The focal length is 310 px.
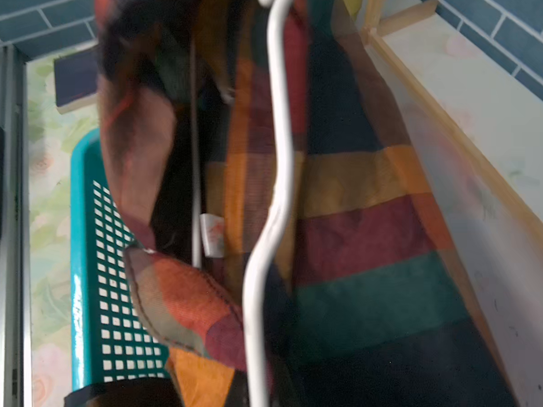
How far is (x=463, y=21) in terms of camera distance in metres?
0.533

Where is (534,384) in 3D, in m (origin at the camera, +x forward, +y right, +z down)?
(0.298, 0.238, 0.154)

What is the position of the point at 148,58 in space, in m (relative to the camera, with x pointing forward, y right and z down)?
(0.116, -0.048, -0.053)

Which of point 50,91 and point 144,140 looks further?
point 50,91

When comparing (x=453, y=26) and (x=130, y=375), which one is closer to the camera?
(x=130, y=375)

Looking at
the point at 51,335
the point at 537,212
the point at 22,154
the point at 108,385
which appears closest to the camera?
the point at 108,385

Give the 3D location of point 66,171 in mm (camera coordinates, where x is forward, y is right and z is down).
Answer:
(413, -291, -43)

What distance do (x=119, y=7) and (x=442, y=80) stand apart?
0.511m

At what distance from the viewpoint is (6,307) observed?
0.328 metres

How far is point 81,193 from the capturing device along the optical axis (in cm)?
27.0

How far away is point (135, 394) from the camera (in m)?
0.212

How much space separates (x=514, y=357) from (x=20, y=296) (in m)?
0.520

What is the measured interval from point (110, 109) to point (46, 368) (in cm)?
31.6

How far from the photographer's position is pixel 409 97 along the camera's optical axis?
0.466m

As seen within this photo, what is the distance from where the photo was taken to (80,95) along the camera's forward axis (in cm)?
46.7

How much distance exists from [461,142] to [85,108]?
1.824ft

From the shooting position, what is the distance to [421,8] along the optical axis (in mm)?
544

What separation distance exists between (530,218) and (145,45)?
1.408 feet

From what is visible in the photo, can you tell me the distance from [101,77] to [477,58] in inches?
22.88

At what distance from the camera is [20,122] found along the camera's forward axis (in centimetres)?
45.6

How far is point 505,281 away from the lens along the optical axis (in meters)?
0.342

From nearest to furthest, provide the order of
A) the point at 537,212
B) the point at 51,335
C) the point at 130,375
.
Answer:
the point at 130,375, the point at 51,335, the point at 537,212

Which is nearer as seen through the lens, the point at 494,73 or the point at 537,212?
the point at 537,212
